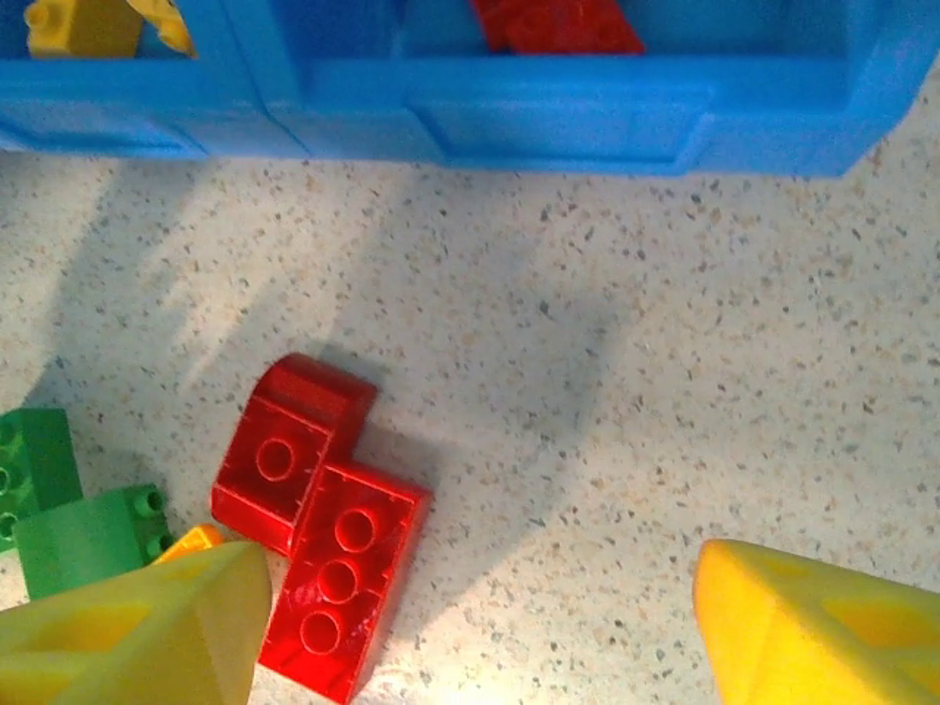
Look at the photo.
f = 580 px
Question: After a left-right flip of the image, is the red lego at (x=341, y=594) to the right or left of the green lego at (x=82, y=542)?
Answer: left

Question: If a pointer moved straight across the picture from left to right, would it pass the red lego at (x=341, y=594) before the green lego at (x=82, y=542)?
Answer: no

